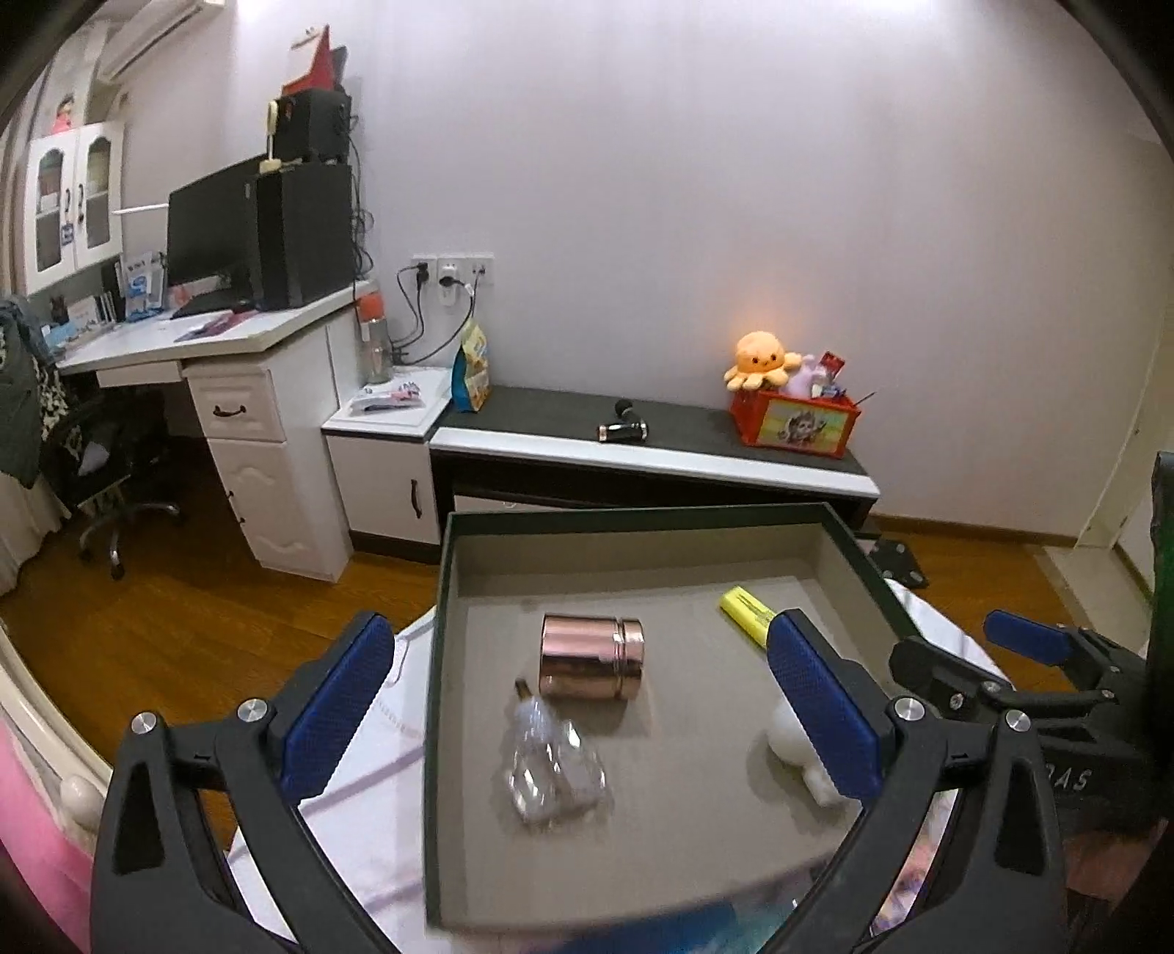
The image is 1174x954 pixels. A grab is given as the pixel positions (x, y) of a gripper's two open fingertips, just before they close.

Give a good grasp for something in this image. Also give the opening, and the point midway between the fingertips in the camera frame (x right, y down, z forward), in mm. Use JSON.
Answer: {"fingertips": [[492, 750], [621, 754]], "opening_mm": 65, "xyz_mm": [-9, 136, 197]}

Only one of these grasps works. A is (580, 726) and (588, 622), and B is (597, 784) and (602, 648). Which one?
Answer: A

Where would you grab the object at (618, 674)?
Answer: [[577, 738], [602, 613]]

